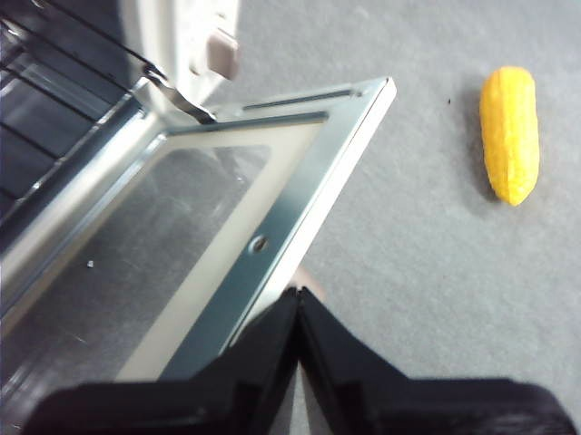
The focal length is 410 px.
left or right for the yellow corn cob right
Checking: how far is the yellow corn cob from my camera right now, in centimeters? 34.7cm
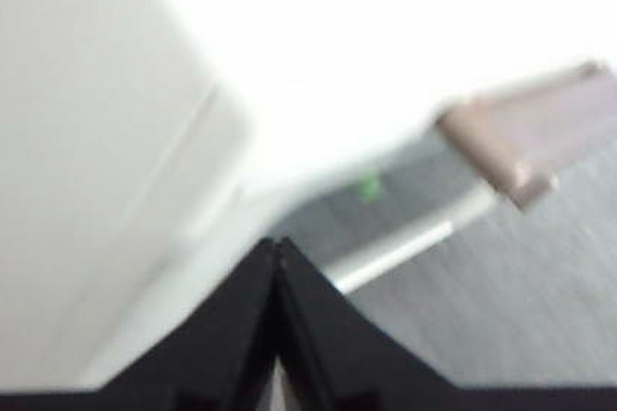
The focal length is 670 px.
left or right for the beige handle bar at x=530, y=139 right
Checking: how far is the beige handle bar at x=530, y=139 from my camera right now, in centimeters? 18.9cm
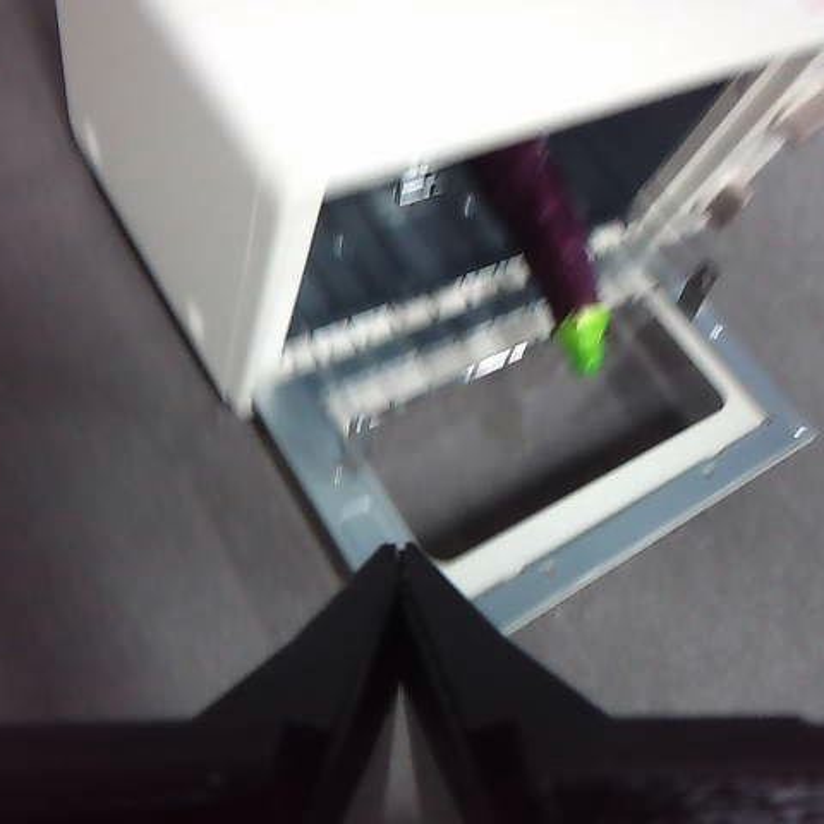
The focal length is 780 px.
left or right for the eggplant right
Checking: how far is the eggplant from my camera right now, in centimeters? 39.2cm
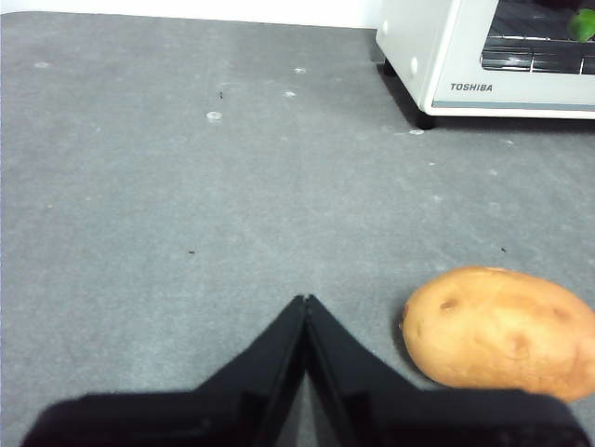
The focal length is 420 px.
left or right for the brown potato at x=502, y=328 right
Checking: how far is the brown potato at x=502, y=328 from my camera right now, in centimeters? 18.3cm
